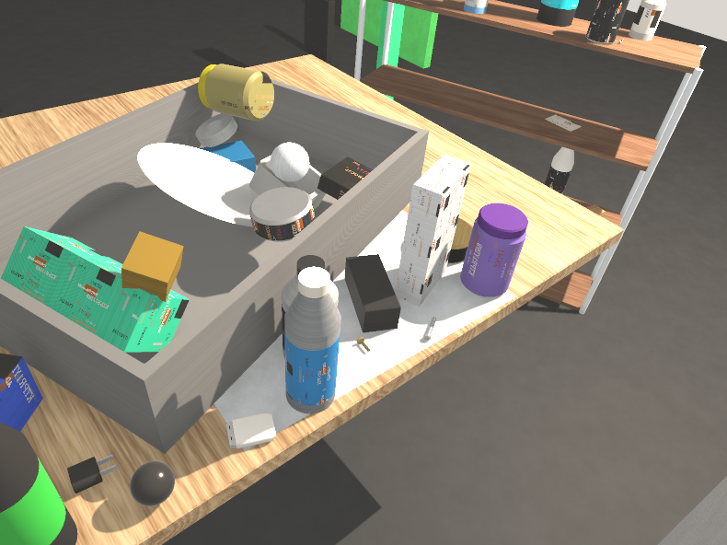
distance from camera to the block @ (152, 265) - 0.578 m.
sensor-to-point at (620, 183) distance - 2.345 m.
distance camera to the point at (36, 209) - 0.767 m.
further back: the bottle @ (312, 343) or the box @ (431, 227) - The box.
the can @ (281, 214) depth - 0.723 m.
